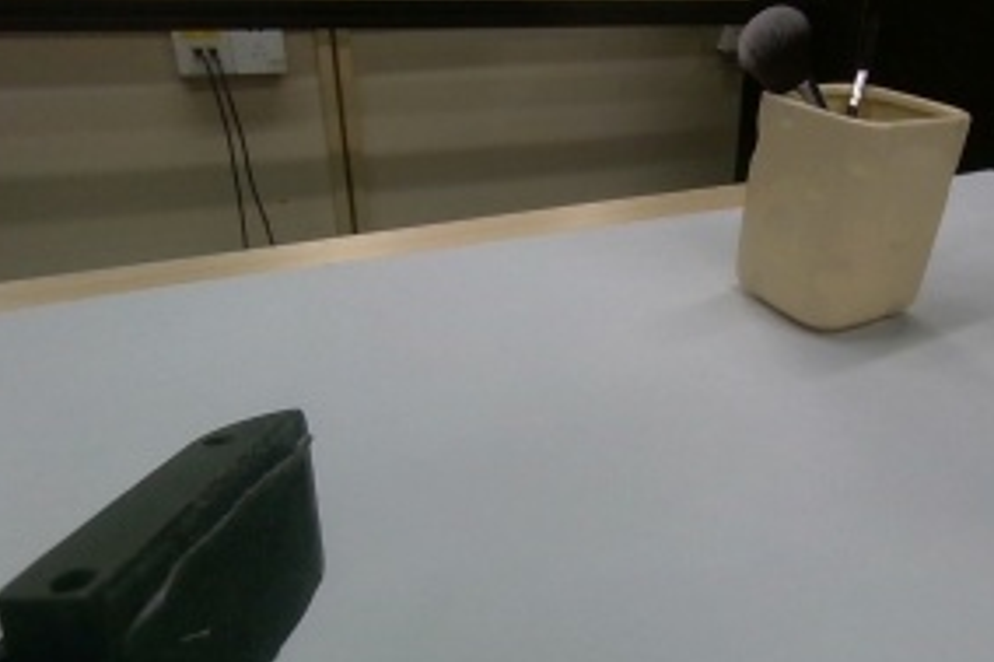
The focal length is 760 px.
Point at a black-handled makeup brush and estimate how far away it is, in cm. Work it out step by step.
Position in the image: (775, 54)
Edge pixels: (744, 67), (809, 54)
Size in the image = √((809 - 744)² + (67 - 54)²) = 66 px
Actual size ≈ 3.1 cm
Distance from the camera = focal length · actual size / size in the image = 760 · 3.1 / 66 = 35.7 cm
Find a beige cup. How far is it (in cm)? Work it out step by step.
Position in the image: (852, 173)
Edge pixels: (749, 183), (936, 230)
Size in the image = √((936 - 749)² + (230 - 183)²) = 193 px
Actual size ≈ 9.7 cm
Distance from the camera = focal length · actual size / size in the image = 760 · 9.7 / 193 = 38.2 cm
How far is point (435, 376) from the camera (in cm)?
34.3
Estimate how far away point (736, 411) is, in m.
0.330
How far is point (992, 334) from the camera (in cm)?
40.7
